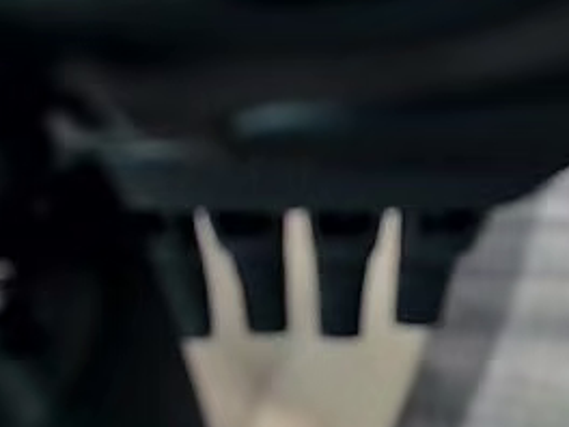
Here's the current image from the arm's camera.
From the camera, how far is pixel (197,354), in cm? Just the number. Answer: 31.6
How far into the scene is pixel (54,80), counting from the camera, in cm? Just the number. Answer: 5.6
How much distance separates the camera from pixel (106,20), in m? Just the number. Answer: 0.051
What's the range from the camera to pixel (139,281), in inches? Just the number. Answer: 2.5
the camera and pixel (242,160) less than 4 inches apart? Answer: Yes.
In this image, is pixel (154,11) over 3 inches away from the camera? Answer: No.
